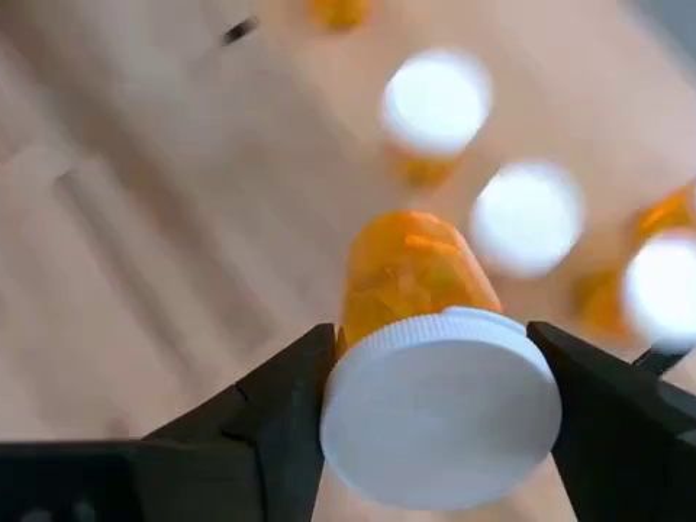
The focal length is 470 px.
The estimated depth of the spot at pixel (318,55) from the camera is 439mm.
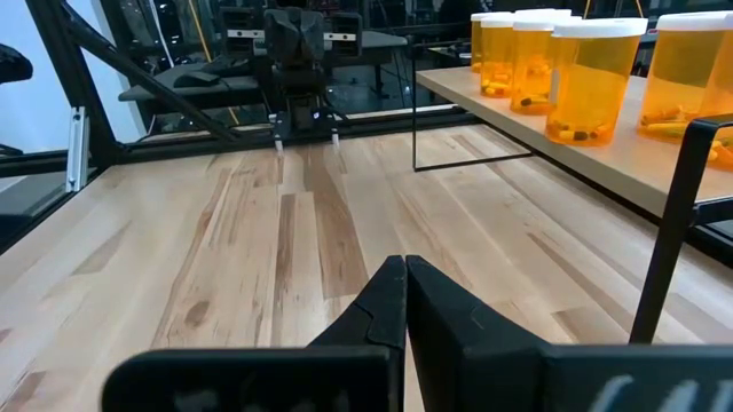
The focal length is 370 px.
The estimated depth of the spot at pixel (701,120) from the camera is 138mm.
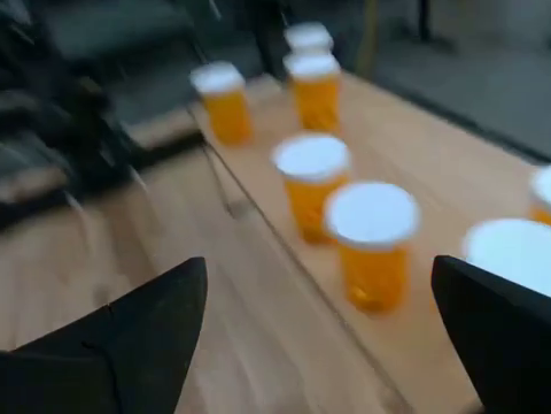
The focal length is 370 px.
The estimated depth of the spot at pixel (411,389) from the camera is 178mm.
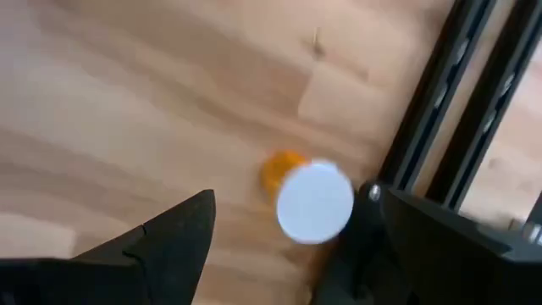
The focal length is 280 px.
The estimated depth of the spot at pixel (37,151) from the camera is 180mm.
